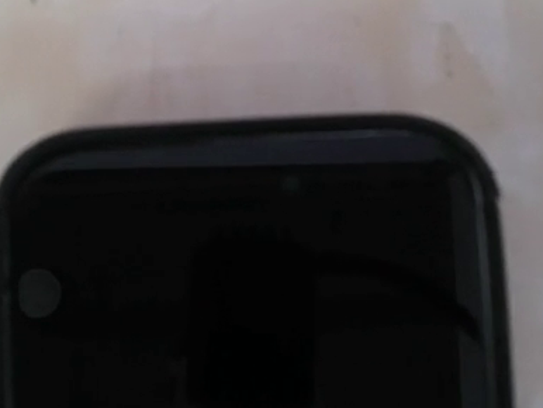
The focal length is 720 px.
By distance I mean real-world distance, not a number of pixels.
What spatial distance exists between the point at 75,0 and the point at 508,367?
95 millimetres

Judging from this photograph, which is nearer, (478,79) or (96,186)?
(96,186)

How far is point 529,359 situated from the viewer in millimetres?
116

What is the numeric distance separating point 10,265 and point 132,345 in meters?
0.022

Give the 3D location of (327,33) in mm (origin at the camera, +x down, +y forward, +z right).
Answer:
(-29, 122, 10)

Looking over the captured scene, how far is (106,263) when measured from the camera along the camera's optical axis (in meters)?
0.099

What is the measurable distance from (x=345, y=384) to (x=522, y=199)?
0.046 meters

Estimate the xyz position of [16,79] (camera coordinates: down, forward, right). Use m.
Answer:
(-0.021, 0.118, -0.044)

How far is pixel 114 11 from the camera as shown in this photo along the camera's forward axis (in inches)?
4.75

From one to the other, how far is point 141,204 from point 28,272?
0.76 inches

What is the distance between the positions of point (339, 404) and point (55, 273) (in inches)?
1.75

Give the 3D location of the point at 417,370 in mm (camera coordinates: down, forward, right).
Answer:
(24, 102, 21)

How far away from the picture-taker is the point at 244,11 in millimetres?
121

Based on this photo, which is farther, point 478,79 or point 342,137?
point 478,79

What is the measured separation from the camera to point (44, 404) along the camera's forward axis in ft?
0.331

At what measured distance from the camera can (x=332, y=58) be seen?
0.121 metres

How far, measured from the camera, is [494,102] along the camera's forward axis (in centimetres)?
12.1

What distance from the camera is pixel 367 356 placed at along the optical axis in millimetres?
101

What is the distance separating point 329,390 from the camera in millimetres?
100

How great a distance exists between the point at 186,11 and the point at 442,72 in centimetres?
4.6
